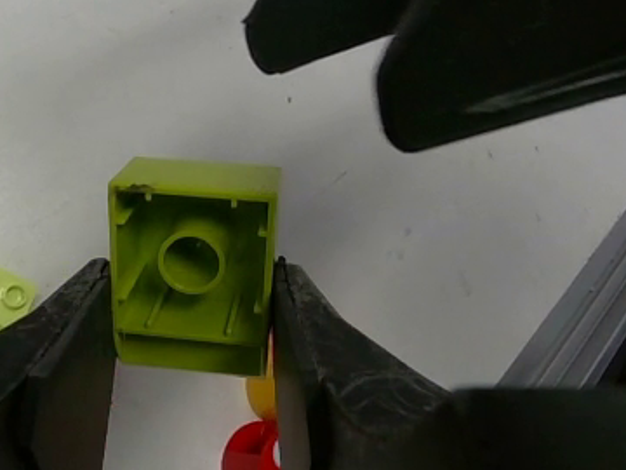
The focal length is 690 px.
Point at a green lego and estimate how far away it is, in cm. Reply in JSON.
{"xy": [192, 225], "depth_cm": 13.0}
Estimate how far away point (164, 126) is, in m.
0.332
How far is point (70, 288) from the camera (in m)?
0.123
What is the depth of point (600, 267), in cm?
48.4
